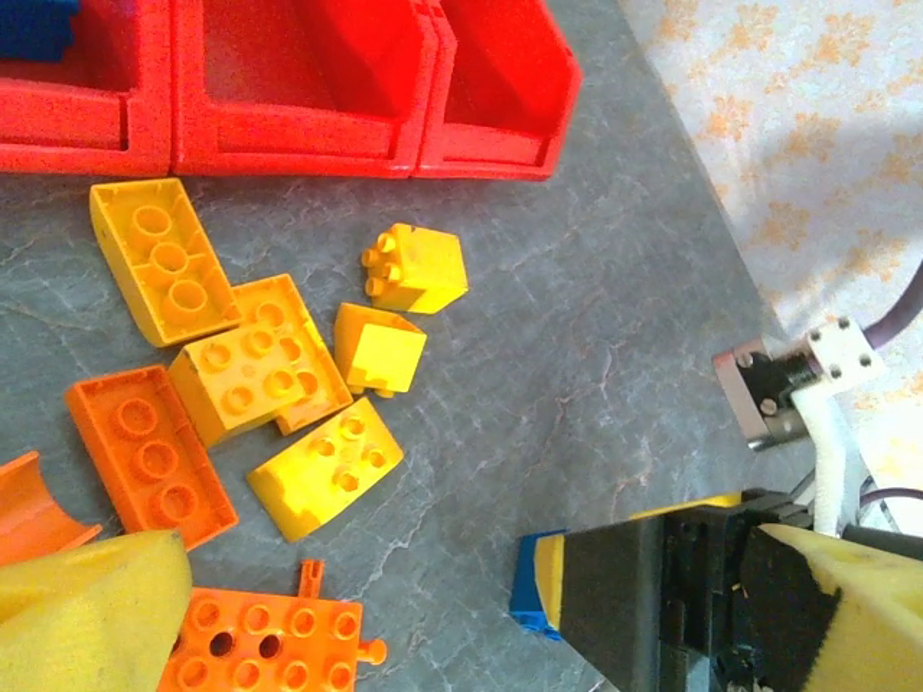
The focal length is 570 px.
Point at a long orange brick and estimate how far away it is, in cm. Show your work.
Location: (152, 454)
Edge pixels: (110, 375), (193, 548)
Apparent size = sqrt((193 - 110)**2 + (548 - 375)**2) = 192 px
True size ~ 6.4 cm
Depth = focal length * true size / apparent size = 570 * 6.4 / 192 = 19.0 cm
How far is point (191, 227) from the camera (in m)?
0.219
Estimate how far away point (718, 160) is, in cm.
67.1
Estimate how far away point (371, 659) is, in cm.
20.5
